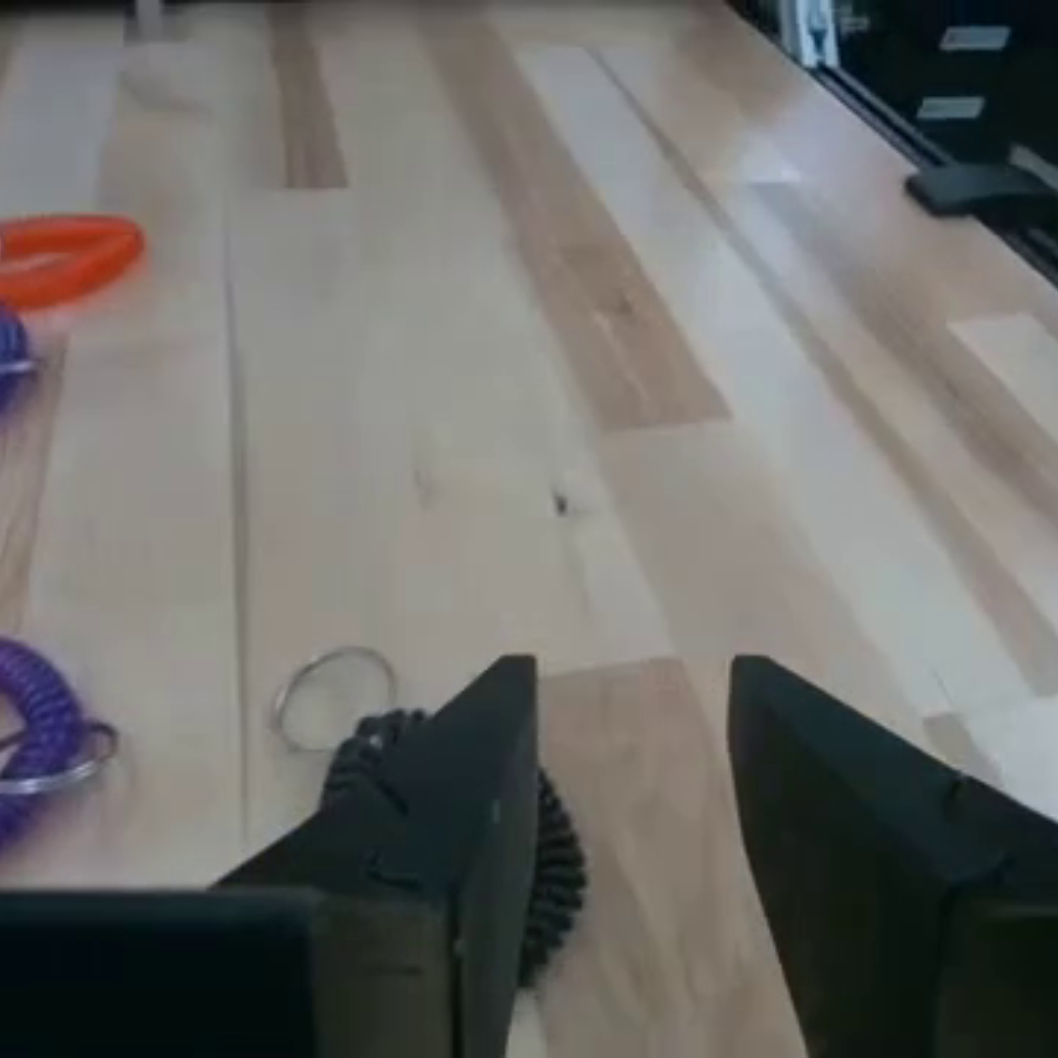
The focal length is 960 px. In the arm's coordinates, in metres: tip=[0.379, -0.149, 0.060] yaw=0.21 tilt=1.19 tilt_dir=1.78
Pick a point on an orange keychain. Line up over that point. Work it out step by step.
Orange keychain: at (72, 251)
Where the gripper would land: (606, 979)
Offset right in the image ≈ -0.165 m
Offset up in the image ≈ 0.218 m
Image right, in the arm's axes = (cos(yaw), sin(yaw)) = (cos(0.21), sin(0.21)) = (0.978, 0.208)
Image up, in the arm's axes = (-sin(yaw), cos(yaw)) = (-0.208, 0.978)
Move = offset right × image right + offset up × image up = -0.165 × (0.978, 0.208) + 0.218 × (-0.208, 0.978) = (-0.207, 0.179) m
Goal = tip + move = (0.379, -0.149) + (-0.207, 0.179) = (0.172, 0.030) m
Distance to move = √((-0.207)² + 0.179²) = 0.274 m
Already lined up (within 0.02 m)? 0.274 ≥ 0.02, so no
